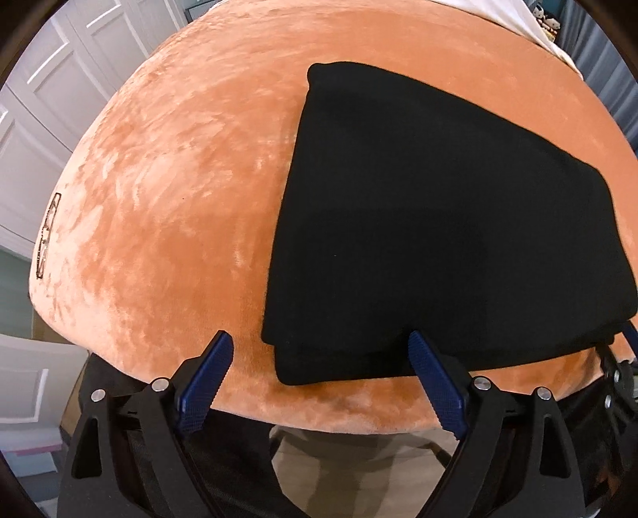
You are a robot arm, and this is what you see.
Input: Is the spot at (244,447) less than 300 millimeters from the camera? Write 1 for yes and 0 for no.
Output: 1
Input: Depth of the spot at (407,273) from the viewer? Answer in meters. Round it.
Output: about 0.14 meters
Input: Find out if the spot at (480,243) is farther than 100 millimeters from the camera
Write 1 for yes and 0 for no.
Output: 1
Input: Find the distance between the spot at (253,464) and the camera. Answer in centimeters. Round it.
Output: about 19 centimeters
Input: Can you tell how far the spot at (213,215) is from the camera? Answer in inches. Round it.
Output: about 7 inches
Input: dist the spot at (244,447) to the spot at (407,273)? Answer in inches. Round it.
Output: about 9 inches
